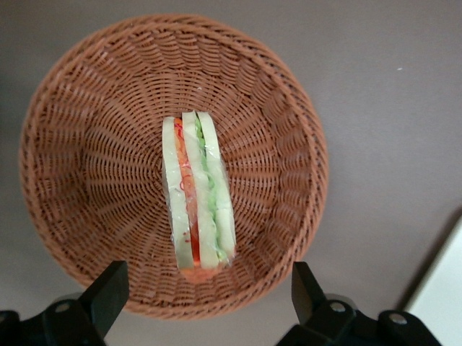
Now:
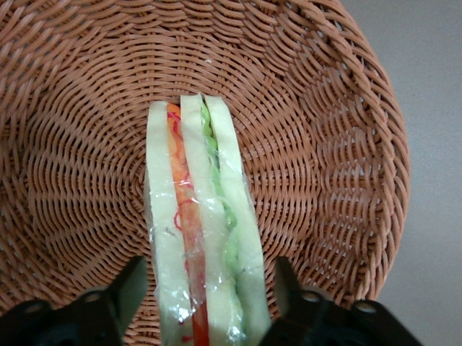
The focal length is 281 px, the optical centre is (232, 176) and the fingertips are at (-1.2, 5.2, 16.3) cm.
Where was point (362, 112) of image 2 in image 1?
[294, 117]
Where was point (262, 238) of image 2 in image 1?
[242, 204]
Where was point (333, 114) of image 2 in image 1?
[281, 119]
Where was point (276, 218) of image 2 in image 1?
[250, 190]
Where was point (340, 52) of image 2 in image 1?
[277, 83]
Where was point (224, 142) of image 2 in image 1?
[208, 140]
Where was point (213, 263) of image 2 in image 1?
[201, 206]
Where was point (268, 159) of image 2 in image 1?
[242, 151]
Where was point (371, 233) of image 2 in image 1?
[306, 194]
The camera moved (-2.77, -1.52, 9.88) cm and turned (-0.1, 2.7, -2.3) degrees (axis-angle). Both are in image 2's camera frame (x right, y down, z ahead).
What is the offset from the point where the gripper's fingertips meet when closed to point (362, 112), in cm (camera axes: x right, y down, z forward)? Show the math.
Match in image 1: (294, 117)
Lens distortion: small
With the camera's turn undone = (294, 117) rotated by (0.1, -2.7, 2.3) degrees = (283, 119)
Disparity in x = 283 - 362 = -79 px
Pixels from centre = 283 - 232 = 51 px
Depth = (focal length · move right - pixels from centre · move ahead) / disparity = (281 · (-2.77) - 51 · 9.88) / (-79) = (-778.37 - 503.88) / (-79) = -1282.25 / (-79) = 16.2 cm
Right of the camera = (x - centre x) · depth / focal length = (362 - 232) · 16.2 / 281 = 7.5 cm
Down from the camera = (y - centre y) · depth / focal length = (112 - 176) · 16.2 / 281 = -3.7 cm
From the fingertips = (right, down, depth) - fingertips = (7.5, -3.7, 16.2) - (-1.2, 5.2, 16.3) = (8.7, -8.9, -0.1) cm
Is that point where the fingertips would close? no
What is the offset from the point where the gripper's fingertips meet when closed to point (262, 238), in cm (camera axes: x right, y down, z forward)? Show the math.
Match in image 1: (242, 204)
Lens distortion: small
With the camera's turn undone = (242, 204) rotated by (0.1, -2.7, 2.3) degrees = (228, 204)
Disparity in x = 228 - 262 = -34 px
Pixels from centre = 228 - 232 = -4 px
Depth = (focal length · move right - pixels from centre · move ahead) / disparity = (281 · (-2.77) - (-4) · 9.88) / (-34) = (-778.37 - (-39.52)) / (-34) = -738.85 / (-34) = 21.7 cm
Right of the camera = (x - centre x) · depth / focal length = (262 - 232) · 21.7 / 281 = 2.3 cm
Down from the camera = (y - centre y) · depth / focal length = (238 - 176) · 21.7 / 281 = 4.8 cm
From the fingertips = (right, down, depth) - fingertips = (2.3, 4.8, 21.7) - (-1.2, 5.2, 16.3) = (3.5, -0.4, 5.4) cm
Is that point where the fingertips would close? no
